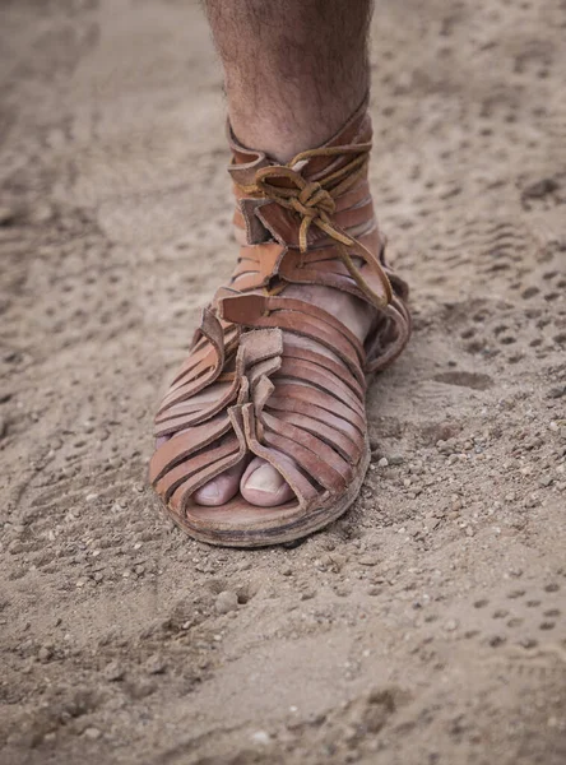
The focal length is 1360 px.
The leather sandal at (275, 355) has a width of 0.093 meters.
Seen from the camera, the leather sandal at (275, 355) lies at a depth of 0.677 meters.
